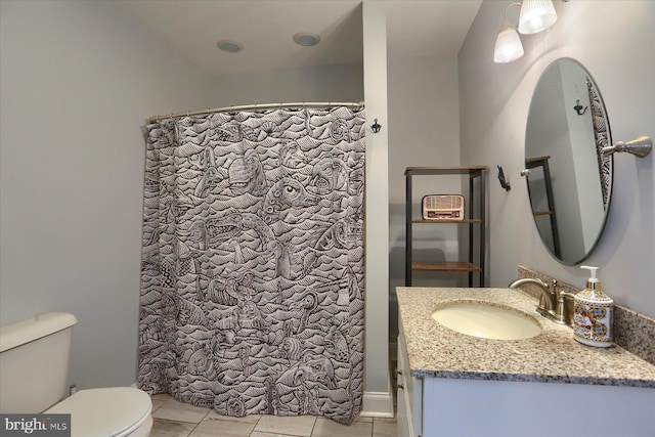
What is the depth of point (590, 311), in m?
0.772
